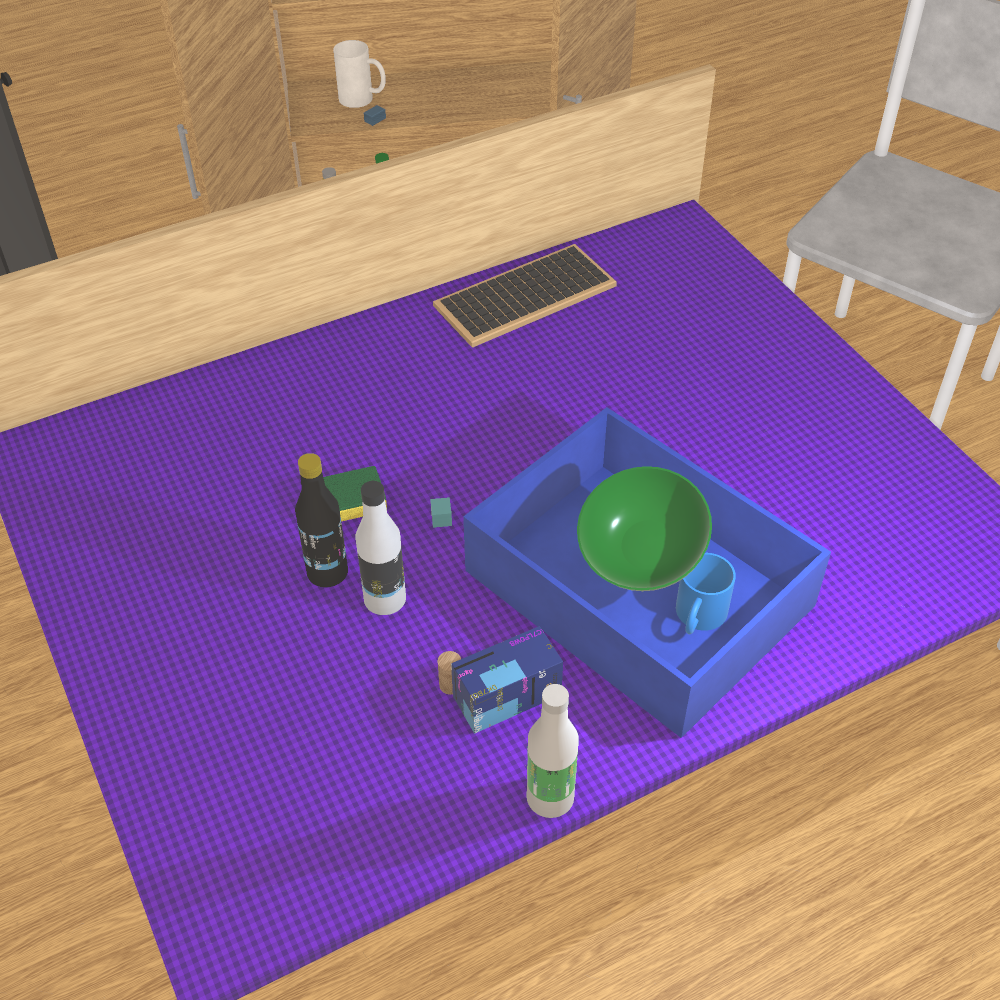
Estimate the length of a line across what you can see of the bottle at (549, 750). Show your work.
Real span ≈ 5.7 cm
Endpoints: (528, 749), (577, 752)
Apparent span = √((577 − 528)² + (752 − 749)²) = 49 px
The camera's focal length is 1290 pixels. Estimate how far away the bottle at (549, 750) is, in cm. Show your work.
Depth = focal length × real span / apparent span = 1290 × 5.7 / 49 = 150.1 cm
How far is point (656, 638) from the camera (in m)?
1.79
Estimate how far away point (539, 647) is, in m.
1.68
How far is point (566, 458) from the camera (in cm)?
189.7
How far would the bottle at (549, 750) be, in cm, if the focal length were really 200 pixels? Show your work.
Depth = focal length × real span / apparent span = 200 × 5.7 / 49 = 23.3 cm
